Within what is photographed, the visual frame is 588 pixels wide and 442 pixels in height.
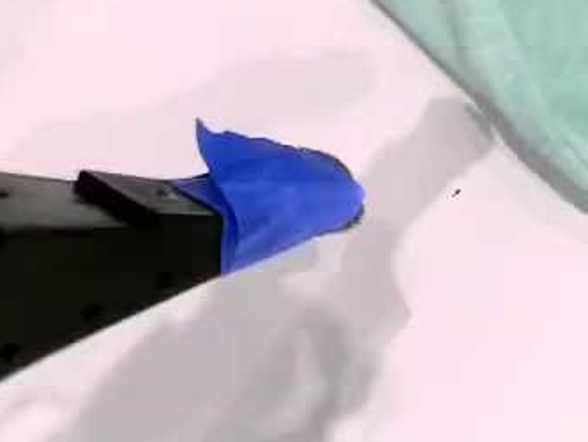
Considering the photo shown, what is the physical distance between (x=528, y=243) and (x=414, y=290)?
0.03m

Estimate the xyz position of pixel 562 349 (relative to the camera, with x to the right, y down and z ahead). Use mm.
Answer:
(48, 25, 131)

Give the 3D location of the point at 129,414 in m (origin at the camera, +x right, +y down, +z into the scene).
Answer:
(-0.033, 0.044, 0.169)

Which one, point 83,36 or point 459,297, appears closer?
point 459,297

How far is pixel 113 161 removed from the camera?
0.19 meters

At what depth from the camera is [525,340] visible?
0.13 meters

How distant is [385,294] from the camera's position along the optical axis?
0.488 ft

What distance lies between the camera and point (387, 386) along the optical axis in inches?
5.67

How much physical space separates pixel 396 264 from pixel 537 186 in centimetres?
3.3

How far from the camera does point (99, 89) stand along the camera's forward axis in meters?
0.20

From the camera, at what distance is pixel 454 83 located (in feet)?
0.50

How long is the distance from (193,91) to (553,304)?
0.10m

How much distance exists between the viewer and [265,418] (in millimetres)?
154

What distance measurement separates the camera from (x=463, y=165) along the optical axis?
0.15 meters

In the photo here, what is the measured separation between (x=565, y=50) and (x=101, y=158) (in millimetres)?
111

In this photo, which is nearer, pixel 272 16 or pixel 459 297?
pixel 459 297

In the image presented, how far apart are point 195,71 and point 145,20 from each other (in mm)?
24

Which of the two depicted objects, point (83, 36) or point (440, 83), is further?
point (83, 36)

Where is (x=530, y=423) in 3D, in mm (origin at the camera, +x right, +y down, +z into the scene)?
(41, 39, 130)

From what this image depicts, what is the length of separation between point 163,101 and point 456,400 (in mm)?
104

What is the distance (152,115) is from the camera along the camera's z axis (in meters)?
0.19
